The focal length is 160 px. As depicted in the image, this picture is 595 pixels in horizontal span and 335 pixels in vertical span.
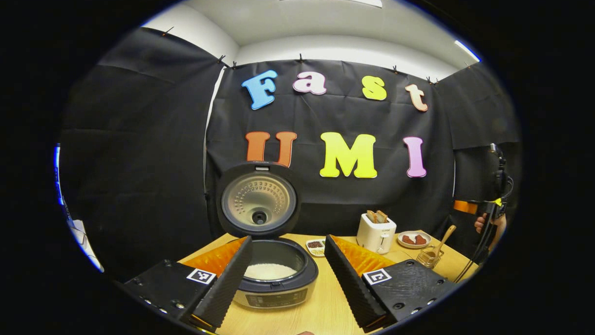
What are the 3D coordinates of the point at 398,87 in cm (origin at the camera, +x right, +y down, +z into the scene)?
(81.7, -73.3, 89.7)

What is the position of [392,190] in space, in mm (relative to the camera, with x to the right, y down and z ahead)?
(608, 168, 862)

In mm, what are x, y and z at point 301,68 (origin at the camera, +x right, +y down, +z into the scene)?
(39, -903, 1016)

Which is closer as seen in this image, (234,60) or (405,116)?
(405,116)

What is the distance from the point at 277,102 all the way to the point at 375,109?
0.698m

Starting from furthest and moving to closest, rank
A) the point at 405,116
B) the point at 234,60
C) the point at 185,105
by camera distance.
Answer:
the point at 234,60 → the point at 405,116 → the point at 185,105

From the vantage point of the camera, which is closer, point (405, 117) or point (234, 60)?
point (405, 117)

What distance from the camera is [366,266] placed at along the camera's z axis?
82 mm

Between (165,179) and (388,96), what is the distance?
1574mm

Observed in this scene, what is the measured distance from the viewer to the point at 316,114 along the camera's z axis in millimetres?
983

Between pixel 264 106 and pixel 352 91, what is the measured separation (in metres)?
0.648

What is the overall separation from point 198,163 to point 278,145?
0.535m

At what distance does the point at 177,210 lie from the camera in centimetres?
65.5

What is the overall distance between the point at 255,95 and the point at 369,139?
0.870 metres

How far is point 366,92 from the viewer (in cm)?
93.6

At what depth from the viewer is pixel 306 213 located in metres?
0.917

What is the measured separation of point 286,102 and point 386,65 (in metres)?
1.049

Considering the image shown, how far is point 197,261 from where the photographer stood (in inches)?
3.05

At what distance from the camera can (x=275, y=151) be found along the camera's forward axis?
3.214ft

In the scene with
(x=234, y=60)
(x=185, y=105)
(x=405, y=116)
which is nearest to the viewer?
(x=185, y=105)

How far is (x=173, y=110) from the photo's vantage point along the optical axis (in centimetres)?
61.9

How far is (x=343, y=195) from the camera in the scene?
91.1cm
